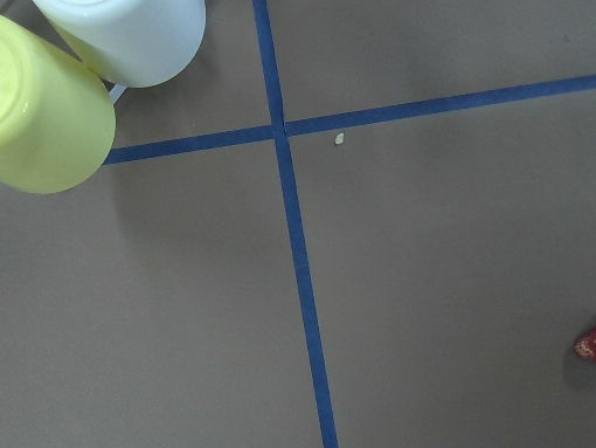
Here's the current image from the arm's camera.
Prompt: Tell me the distance from the camera to point (310, 407). Give it in centimeters. Reply in plain English.
Response: Point (310, 407) sits about 36.4cm away.

Prompt: I'm wondering how far point (310, 407) is from point (160, 427). Give it in centimeters. Reply in plain English.
Response: The distance is about 10.1cm.

Prompt: Range to point (572, 356) in centimeters? Reply in plain English.
Response: 37.5cm, roughly.

